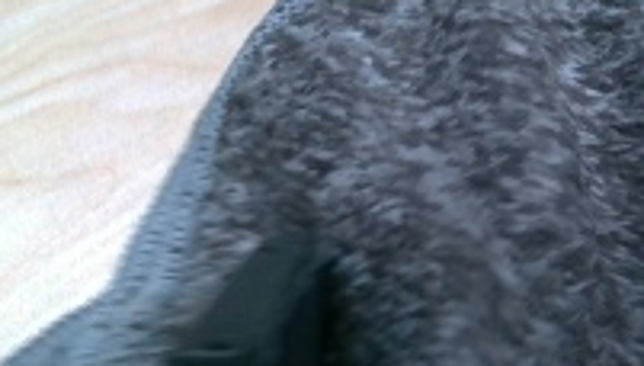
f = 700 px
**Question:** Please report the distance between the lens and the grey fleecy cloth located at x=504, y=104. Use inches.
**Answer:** approximately 4.3 inches

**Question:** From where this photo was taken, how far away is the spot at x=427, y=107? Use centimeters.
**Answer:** approximately 11.4 centimeters

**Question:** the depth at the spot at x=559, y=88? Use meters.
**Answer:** approximately 0.112 meters

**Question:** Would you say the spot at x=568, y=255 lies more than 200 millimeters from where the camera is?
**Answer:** no

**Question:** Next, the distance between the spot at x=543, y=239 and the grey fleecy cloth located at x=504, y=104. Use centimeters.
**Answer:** approximately 2.6 centimeters

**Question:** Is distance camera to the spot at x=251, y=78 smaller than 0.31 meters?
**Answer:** yes

